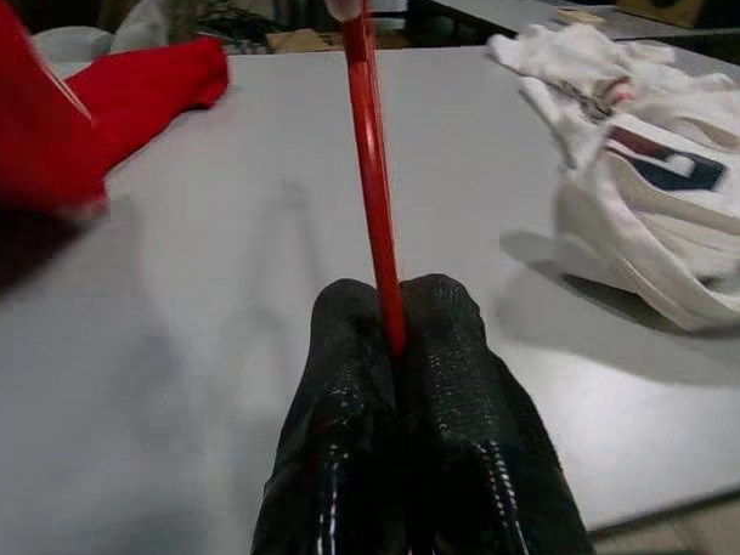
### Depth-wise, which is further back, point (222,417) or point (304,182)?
Point (304,182)

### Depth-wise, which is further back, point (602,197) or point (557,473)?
Point (602,197)

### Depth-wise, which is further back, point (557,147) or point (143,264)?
Point (557,147)

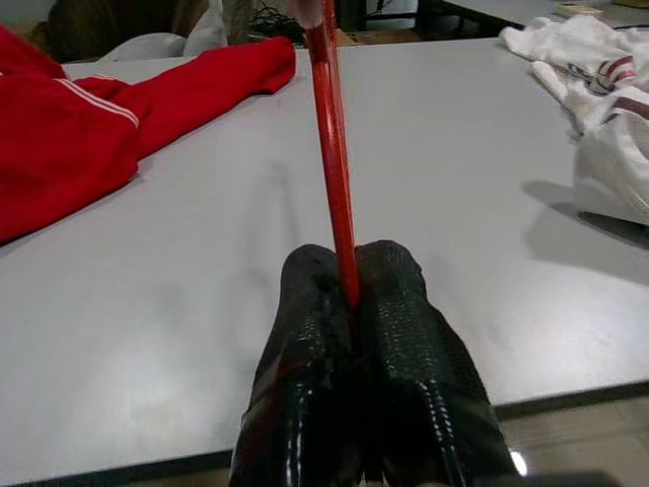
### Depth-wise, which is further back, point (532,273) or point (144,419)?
Point (532,273)

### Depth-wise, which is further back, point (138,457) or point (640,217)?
Point (640,217)

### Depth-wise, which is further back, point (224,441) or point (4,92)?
Point (4,92)

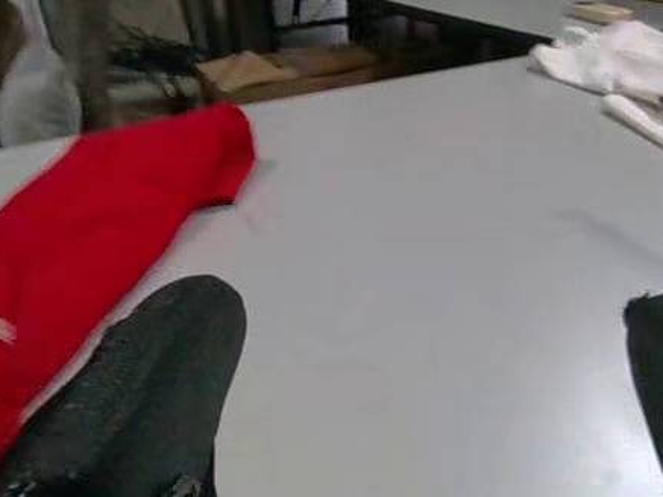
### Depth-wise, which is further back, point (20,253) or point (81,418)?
Point (20,253)

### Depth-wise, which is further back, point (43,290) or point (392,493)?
Point (43,290)

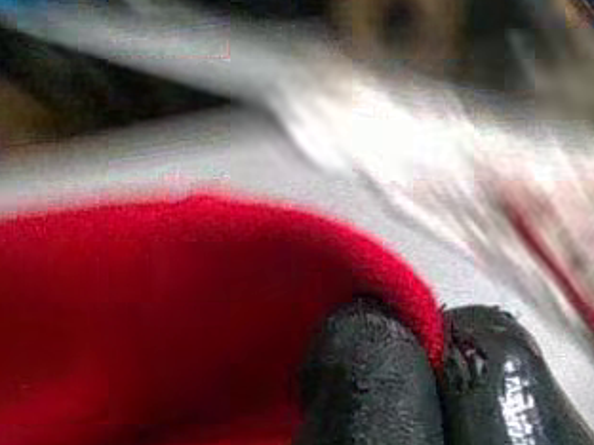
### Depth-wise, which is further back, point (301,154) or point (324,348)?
Point (301,154)

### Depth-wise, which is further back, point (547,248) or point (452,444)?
Point (547,248)

